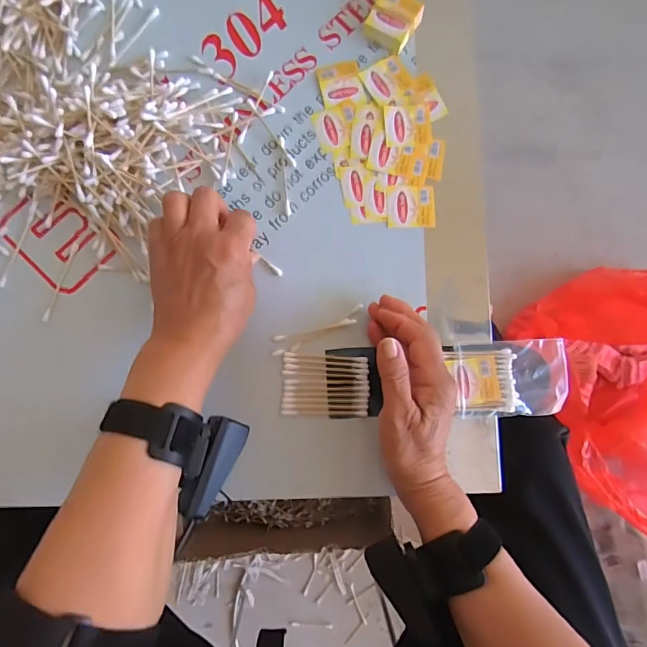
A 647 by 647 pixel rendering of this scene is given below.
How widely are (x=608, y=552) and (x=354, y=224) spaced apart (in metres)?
0.702

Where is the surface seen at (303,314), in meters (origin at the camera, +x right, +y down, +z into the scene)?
(-0.018, -0.008, 0.386)

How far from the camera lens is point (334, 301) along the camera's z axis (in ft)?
1.272

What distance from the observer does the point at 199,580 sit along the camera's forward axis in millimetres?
764

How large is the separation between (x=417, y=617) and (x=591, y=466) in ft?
1.410

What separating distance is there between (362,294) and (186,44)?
0.282 metres

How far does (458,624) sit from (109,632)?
0.702 ft

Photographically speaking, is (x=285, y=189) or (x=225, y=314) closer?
(x=225, y=314)

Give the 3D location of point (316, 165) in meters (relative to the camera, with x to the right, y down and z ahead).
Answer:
(-0.006, -0.144, 0.401)

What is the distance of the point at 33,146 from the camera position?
350 millimetres

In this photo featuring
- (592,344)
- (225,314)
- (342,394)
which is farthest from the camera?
(592,344)

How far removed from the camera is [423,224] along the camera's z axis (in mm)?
398

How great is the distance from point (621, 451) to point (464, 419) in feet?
1.337

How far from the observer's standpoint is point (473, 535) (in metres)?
0.298

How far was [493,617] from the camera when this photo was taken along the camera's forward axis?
26.9 centimetres

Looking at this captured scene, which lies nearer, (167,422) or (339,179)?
(167,422)

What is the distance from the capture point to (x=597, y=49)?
108.9cm

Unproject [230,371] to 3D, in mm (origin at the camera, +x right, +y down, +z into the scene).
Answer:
(-79, 41, 375)

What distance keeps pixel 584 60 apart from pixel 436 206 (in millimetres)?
1033

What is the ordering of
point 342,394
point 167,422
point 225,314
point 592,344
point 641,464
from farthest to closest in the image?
point 592,344
point 641,464
point 342,394
point 225,314
point 167,422

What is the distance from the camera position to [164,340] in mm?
303

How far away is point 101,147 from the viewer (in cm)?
36.7

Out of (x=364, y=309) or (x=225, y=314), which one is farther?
(x=364, y=309)
